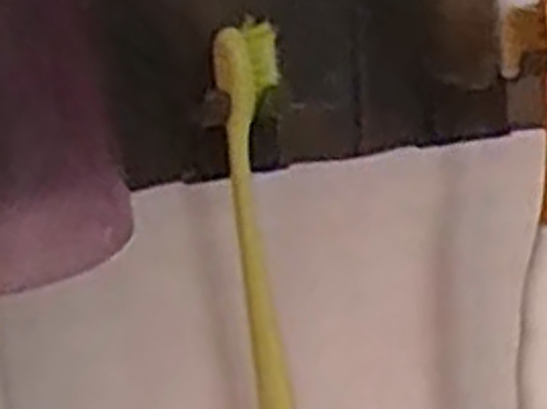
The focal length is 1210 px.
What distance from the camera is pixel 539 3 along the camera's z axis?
33.4 cm

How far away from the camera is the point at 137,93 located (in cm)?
32.2

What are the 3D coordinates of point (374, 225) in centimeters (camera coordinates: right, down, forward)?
(3.6, 0.8, 43.3)

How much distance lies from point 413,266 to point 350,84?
107 mm

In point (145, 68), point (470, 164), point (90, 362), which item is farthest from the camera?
point (470, 164)

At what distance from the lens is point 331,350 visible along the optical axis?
44.3cm

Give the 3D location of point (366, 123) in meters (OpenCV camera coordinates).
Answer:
(0.028, -0.024, 0.369)

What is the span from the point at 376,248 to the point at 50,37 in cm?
18.2

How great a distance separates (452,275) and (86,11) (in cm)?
20.4

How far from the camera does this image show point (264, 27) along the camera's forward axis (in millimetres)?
313

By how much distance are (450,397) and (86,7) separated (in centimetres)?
24.1

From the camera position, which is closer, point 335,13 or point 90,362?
point 335,13

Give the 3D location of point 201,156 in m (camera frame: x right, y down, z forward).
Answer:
(-0.021, -0.014, 0.352)

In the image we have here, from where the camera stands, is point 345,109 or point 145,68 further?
point 345,109

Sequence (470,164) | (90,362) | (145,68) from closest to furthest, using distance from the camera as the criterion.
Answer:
1. (145,68)
2. (90,362)
3. (470,164)

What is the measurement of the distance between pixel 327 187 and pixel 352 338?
0.212 feet

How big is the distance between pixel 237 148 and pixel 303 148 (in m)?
0.046

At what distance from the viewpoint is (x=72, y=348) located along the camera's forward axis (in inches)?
15.49

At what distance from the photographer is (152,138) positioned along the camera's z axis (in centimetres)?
33.1

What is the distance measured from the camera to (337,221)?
0.423 meters

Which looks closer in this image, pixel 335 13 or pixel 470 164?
pixel 335 13

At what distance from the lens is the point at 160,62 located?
326 mm

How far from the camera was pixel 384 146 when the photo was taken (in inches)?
14.70
